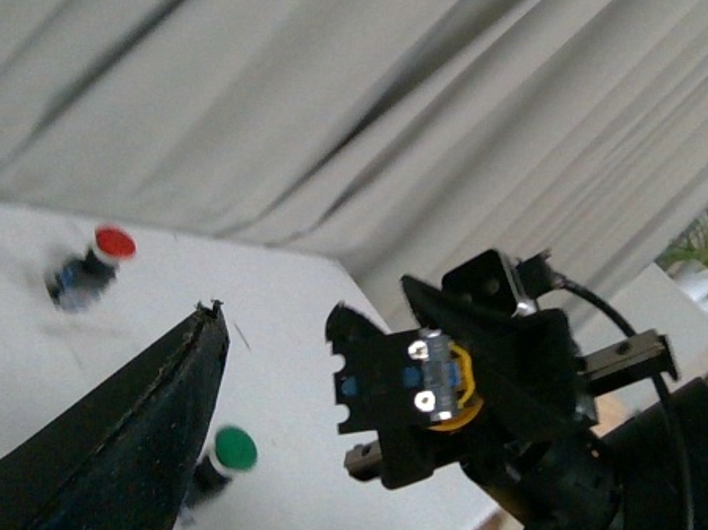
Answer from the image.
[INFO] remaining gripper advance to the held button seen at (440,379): 0.08 metres
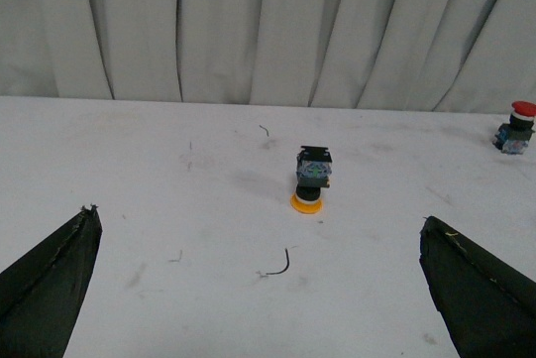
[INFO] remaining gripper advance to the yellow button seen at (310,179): 0.29 metres
